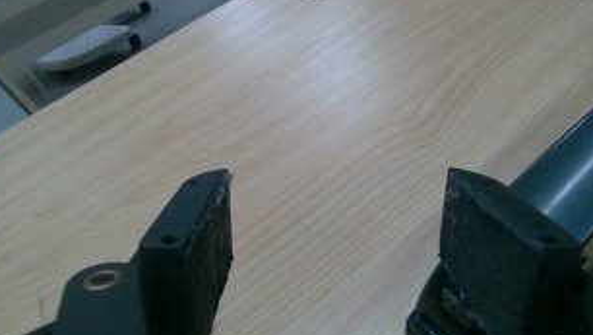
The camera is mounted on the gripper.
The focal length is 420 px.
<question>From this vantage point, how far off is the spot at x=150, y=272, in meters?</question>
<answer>0.071 meters, roughly.</answer>
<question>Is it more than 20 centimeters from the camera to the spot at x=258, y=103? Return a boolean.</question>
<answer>true</answer>
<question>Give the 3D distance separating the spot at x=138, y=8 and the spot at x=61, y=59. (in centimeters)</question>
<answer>approx 51.3 centimeters</answer>
